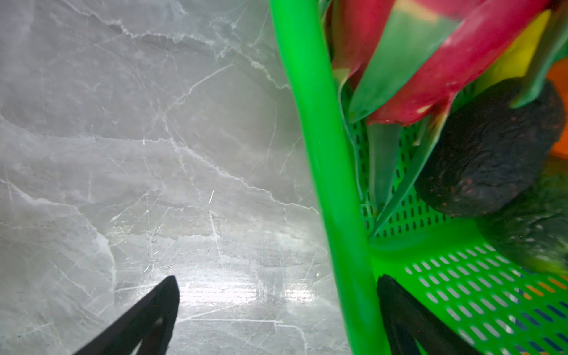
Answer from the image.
Prompt: To set a cup down right next to the green basket at (x=503, y=307), which side of the image should it go on, right or left?
Response: Right.

Prompt: Pushing the green basket at (x=503, y=307) from its left side in the image, would it travel toward the edge or the middle of the photo?
Response: The edge.

Prompt: If I slice the image with a vertical cut through the gripper, which piece, right or left, would not contain the dark avocado at (x=495, y=142)?
Response: Left.

Prompt: A person stands in front of the camera, facing it. Which of their hands, left or right, is farther from the dark avocado at (x=495, y=142)?
Response: Right.

